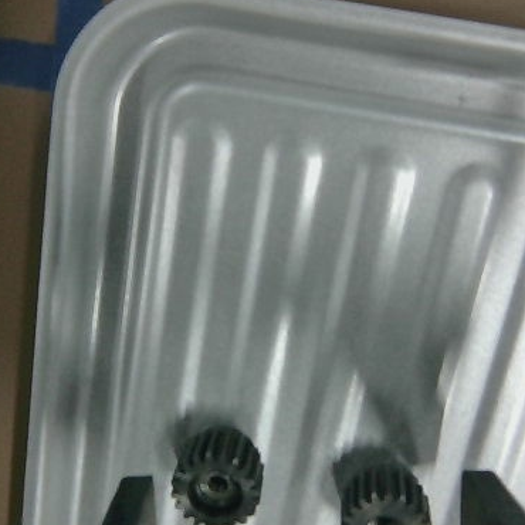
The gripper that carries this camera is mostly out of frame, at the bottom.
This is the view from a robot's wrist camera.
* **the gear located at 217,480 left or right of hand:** Left
